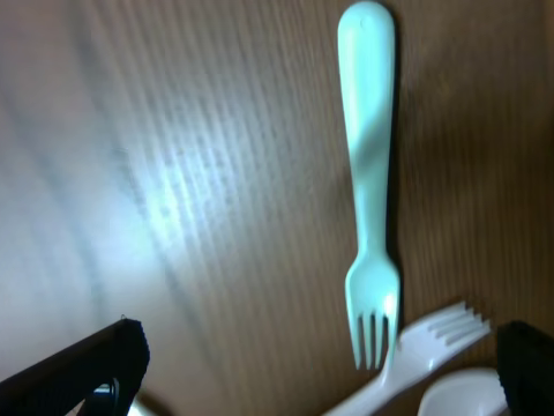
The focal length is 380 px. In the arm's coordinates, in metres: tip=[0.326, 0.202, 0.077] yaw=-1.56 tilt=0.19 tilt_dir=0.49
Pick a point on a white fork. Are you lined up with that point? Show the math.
White fork: pixel (440, 335)
Spot straight below the gripper: (329, 227)
Error right in the image ≈ 0.057 m
Error up in the image ≈ -0.055 m
Image right, in the arm's axes = (cos(yaw), sin(yaw)) = (cos(-1.56), sin(-1.56)) = (0.011, -1.000)
Image up, in the arm's axes = (-sin(yaw), cos(yaw)) = (1.000, 0.011)
Move = error right × image right + error up × image up = 0.057 × (0.011, -1.000) + (-0.055) × (1.000, 0.011) = (-0.054, -0.058) m
Goal = tip + move = (0.326, 0.202) + (-0.054, -0.058) = (0.272, 0.144) m
Distance to move = √((-0.054)² + (-0.058)²) = 0.079 m
Lined up (within 0.02 m)? 0.079 ≥ 0.02, so no
